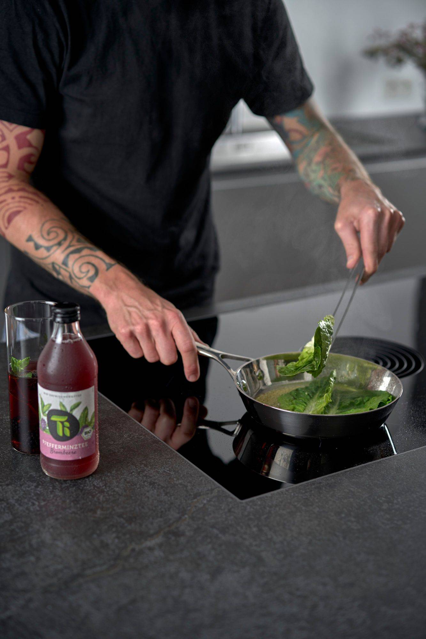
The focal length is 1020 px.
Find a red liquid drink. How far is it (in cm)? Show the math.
Position in the image: (68, 399)
Edge pixels: (65, 302), (69, 478)
Apparent size = sqrt((69 - 65)^2 + (478 - 302)^2) = 176 px
Actual size: about 19.2 cm
Depth = focal length * actual size / apparent size = 1020 * 19.2 / 176 = 111.3 cm
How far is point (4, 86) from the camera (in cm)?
153.4
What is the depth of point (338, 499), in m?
1.133
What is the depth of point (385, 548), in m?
1.059
